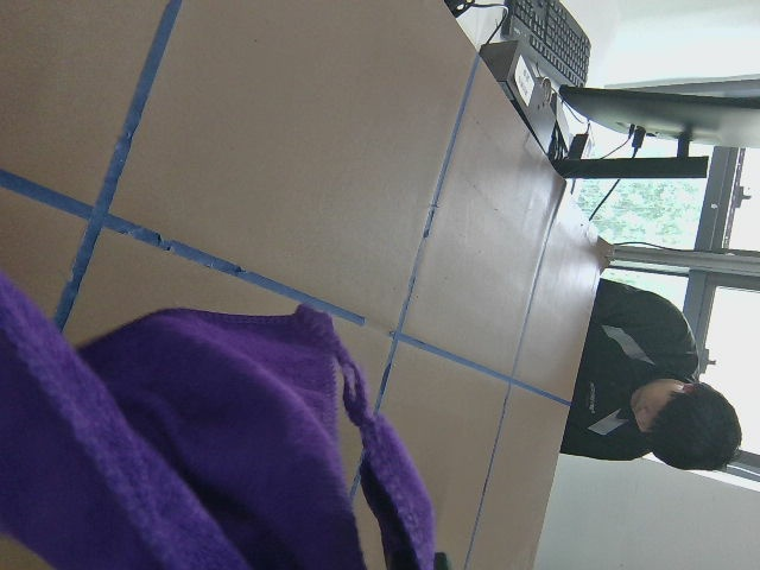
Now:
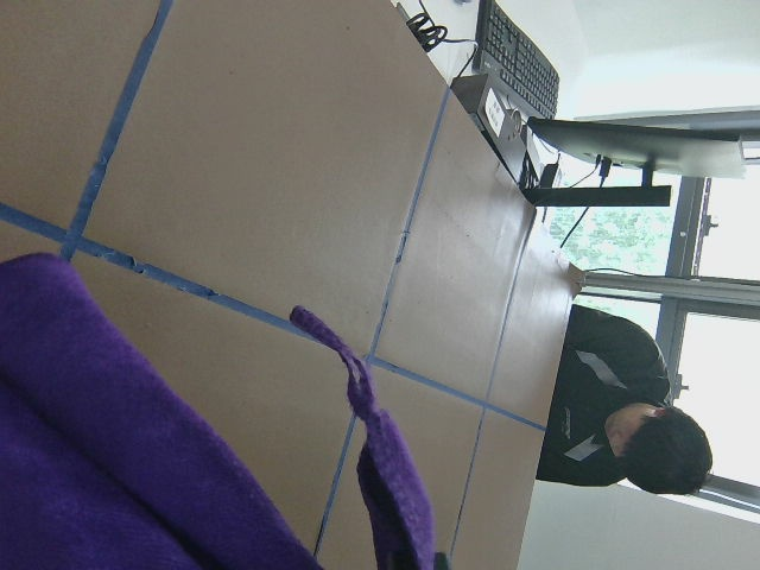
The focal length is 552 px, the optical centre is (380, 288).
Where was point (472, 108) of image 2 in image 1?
[501, 76]
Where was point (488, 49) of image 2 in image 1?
[518, 14]
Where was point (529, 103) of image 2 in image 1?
[559, 71]
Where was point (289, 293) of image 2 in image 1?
[316, 270]
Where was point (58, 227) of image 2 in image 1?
[84, 203]
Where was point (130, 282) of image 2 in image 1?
[157, 259]
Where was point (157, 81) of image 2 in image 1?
[181, 50]
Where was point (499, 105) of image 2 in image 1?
[529, 72]
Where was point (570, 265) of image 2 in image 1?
[599, 239]
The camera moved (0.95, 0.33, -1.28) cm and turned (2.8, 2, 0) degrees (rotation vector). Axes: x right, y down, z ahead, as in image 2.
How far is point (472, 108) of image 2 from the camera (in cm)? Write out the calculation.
In image 1: (501, 76)
Lens distortion: small
With the camera's turn undone = (501, 76) rotated by (-2.8, -2, 0) degrees = (479, 108)
Disparity in x = 479 - 472 = 7 px, too small to triangulate
Depth by eye ≈ 95.2 cm
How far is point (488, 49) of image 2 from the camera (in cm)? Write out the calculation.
In image 1: (518, 14)
Lens distortion: small
With the camera's turn undone = (518, 14) rotated by (-2.8, -2, 0) degrees = (495, 49)
Disparity in x = 495 - 488 = 7 px, too small to triangulate
Depth by eye ≈ 106.1 cm
